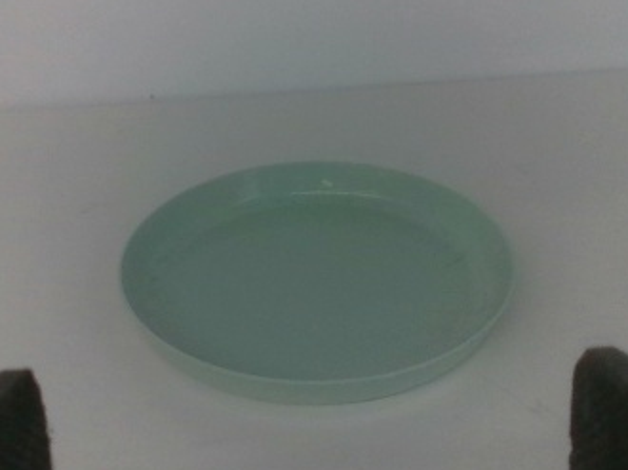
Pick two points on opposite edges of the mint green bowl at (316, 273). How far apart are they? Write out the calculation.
Real size ≈ 18.1 cm
Edges: (122, 282), (510, 282)
Size in pixels = 510 - 122 = 388 px
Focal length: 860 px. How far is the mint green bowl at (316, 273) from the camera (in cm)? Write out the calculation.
Depth = focal length * real size / size in pixels = 860 * 18.1 / 388 = 40.1 cm
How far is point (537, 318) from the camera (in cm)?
39.4
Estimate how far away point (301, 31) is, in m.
0.61
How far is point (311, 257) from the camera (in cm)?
43.7
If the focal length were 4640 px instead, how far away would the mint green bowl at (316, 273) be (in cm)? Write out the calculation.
Depth = focal length * real size / size in pixels = 4640 * 18.1 / 388 = 216.5 cm
